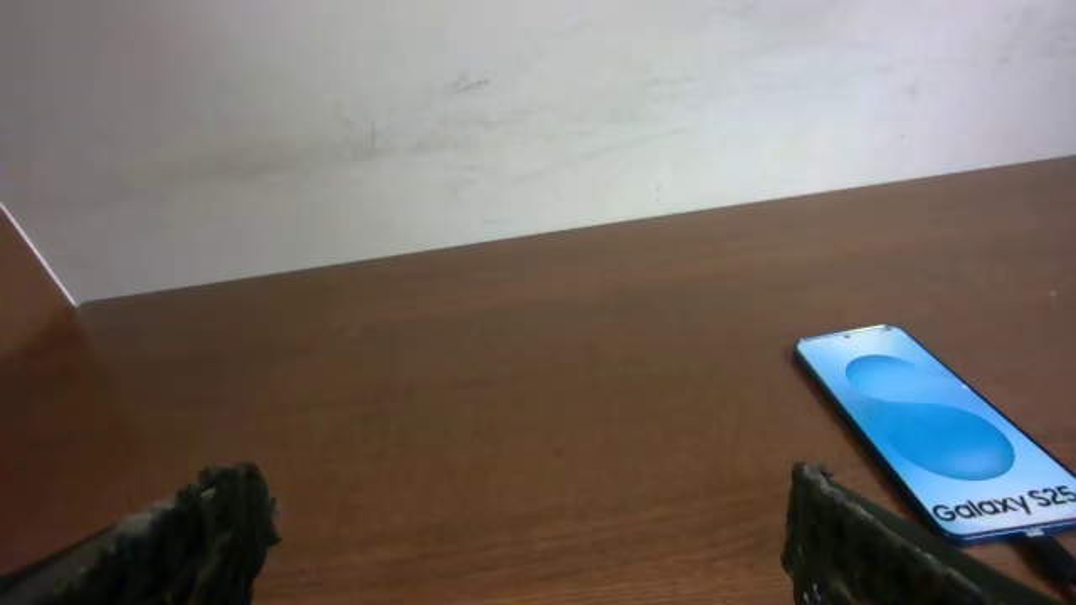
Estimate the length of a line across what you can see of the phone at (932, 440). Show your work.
True span: about 15.7 cm
Edge pixels: (811, 338), (1038, 530)
Apparent span = sqrt((1038 - 811)^2 + (530 - 338)^2) = 297 px
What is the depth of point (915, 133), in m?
0.581
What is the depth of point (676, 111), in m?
0.562
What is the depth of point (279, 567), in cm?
29.0
